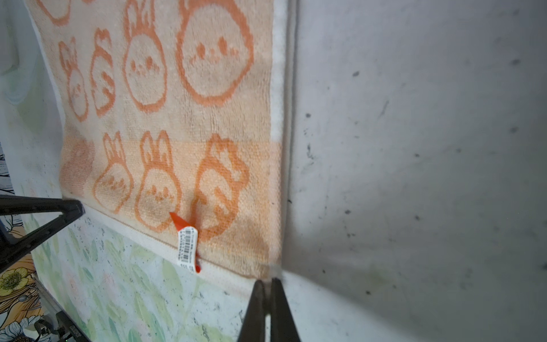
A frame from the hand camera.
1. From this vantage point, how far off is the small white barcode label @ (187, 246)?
12.9 cm.
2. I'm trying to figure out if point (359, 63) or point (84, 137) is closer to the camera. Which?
Point (359, 63).
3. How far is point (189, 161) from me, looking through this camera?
12.1 cm.
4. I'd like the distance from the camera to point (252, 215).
10.6 cm.
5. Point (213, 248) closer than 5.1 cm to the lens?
No.
